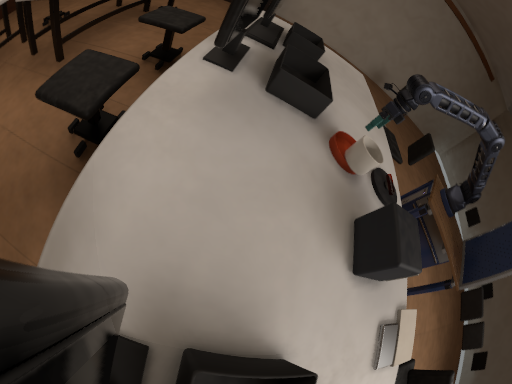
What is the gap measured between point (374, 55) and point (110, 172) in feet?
19.588

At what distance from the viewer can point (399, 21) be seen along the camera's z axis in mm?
2860

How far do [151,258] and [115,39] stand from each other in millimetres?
2399

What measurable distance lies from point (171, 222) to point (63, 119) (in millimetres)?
1428

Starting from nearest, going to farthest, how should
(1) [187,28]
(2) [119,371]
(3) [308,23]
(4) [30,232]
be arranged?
(2) [119,371]
(4) [30,232]
(1) [187,28]
(3) [308,23]

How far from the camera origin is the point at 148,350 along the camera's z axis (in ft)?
0.809

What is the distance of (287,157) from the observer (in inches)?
22.64

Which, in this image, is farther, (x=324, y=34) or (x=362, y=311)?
(x=324, y=34)

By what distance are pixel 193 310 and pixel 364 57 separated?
5.991 metres

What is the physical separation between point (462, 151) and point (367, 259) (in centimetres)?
837.2

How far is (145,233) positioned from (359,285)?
0.564m

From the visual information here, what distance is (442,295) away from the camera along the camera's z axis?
216.7cm

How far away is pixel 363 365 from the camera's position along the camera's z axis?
1.312 ft

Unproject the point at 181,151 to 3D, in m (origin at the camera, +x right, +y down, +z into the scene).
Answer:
(-0.168, -0.091, 0.440)

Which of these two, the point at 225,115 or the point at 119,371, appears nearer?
the point at 119,371

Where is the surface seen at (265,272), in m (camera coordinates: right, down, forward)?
(0.020, 0.168, 0.412)

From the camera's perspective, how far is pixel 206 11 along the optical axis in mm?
2371

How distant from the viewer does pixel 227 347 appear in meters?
0.313

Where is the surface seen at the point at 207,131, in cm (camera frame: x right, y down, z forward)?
(-12.1, -15.1, 49.3)

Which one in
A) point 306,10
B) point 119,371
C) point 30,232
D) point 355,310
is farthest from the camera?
point 306,10

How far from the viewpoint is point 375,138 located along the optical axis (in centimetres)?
94.1

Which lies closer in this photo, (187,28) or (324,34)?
(187,28)

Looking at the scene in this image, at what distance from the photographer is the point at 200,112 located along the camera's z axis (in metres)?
0.508
